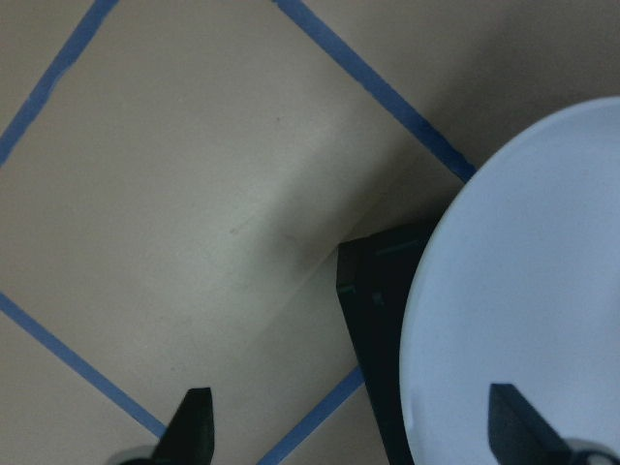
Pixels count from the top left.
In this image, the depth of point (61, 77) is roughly 0.24 m.
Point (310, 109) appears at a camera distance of 0.23 m.
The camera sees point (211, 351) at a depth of 0.26 m.
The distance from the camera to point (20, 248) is 0.26 m.
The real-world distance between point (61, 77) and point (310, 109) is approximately 0.13 m.
